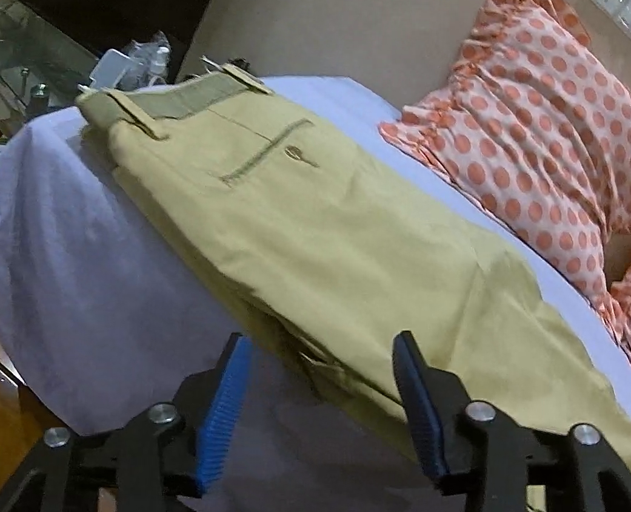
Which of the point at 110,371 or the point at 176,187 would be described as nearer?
the point at 176,187

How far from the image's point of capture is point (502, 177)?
18.29 inches

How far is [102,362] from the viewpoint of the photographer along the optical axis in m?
0.21

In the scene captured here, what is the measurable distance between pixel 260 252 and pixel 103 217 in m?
0.09

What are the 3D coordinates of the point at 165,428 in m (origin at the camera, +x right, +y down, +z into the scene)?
(-0.032, 0.037, 0.068)

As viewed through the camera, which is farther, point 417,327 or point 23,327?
point 23,327

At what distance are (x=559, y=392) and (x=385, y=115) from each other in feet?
1.50

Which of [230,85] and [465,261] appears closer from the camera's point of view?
[465,261]

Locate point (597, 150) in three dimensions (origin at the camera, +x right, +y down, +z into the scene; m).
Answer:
(0.467, -0.175, 0.468)

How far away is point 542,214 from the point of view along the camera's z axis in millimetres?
466

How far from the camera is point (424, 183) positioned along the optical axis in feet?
1.38

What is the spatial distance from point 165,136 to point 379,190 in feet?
0.48

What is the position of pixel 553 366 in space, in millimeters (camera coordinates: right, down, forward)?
(217, 102, 280)

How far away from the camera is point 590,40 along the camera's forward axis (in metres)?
0.46

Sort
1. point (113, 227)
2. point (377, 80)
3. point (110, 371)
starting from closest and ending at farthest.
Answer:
point (113, 227) → point (110, 371) → point (377, 80)

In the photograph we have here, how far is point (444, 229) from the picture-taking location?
0.27 meters

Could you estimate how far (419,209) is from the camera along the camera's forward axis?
27.8cm

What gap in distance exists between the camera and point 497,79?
1.603 ft

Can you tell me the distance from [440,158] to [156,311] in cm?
42.7

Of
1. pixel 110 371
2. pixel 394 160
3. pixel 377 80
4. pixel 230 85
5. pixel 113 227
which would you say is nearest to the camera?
pixel 113 227

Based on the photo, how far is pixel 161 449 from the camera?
64 mm

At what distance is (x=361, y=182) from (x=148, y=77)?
55.4 cm

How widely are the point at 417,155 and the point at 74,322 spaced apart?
17.04 inches
